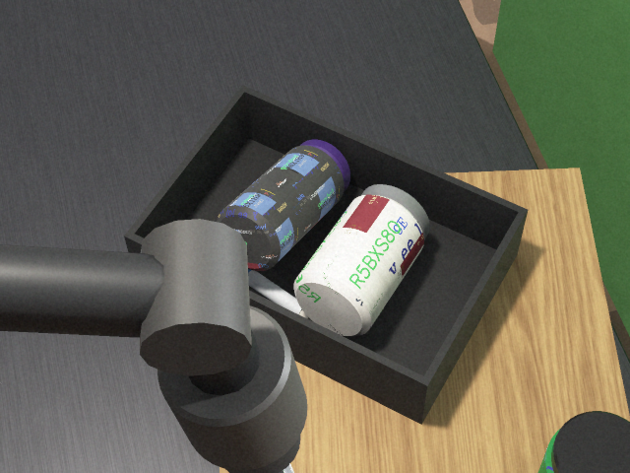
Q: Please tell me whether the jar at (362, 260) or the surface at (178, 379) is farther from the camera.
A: The jar at (362, 260)
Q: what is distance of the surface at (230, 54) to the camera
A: 1.273 m
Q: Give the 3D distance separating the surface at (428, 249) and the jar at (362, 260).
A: 0.123 m
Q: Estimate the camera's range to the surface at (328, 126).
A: 1.121 m
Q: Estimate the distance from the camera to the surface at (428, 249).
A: 1.130 m
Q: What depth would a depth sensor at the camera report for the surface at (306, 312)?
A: 1.063 m
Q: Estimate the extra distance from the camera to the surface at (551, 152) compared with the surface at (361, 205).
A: 0.969 m
